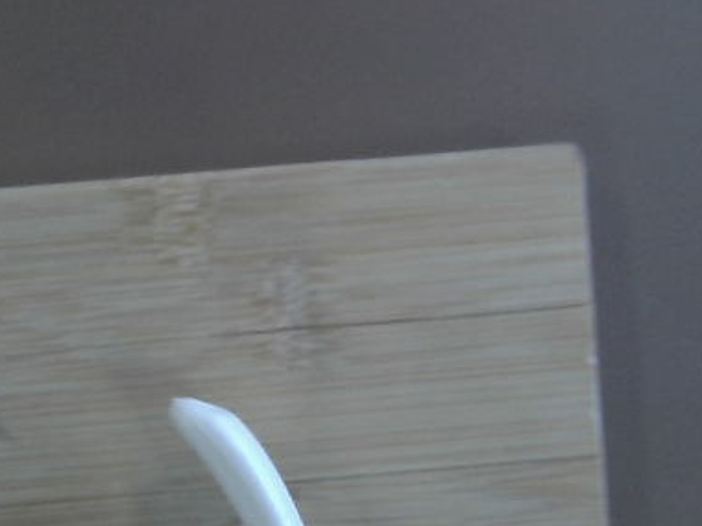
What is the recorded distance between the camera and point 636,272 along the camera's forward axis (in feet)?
0.622

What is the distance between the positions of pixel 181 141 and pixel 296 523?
0.281 feet

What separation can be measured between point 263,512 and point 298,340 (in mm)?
37

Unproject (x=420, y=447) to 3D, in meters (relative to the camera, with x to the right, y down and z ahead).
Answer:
(0.014, 0.037, 0.171)

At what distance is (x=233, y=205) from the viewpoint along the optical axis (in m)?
0.173

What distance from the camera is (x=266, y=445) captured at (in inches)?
6.62

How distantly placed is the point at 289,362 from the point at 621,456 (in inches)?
2.91

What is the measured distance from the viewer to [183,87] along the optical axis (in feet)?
0.615

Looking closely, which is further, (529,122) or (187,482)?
(529,122)

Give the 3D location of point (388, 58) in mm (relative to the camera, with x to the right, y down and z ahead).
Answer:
(8, -45, 192)

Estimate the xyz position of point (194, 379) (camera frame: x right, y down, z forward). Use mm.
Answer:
(-31, 23, 168)

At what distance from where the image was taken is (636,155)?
19.3 centimetres

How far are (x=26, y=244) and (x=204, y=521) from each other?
6.6cm

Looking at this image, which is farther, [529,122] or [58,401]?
[529,122]

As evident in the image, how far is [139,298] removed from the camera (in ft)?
0.555

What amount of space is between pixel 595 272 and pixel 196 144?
0.295 feet

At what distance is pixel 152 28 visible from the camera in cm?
18.8

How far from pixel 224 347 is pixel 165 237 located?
25 millimetres

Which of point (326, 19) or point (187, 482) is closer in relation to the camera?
point (187, 482)

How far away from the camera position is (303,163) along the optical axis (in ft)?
0.575

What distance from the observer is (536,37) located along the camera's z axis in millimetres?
194
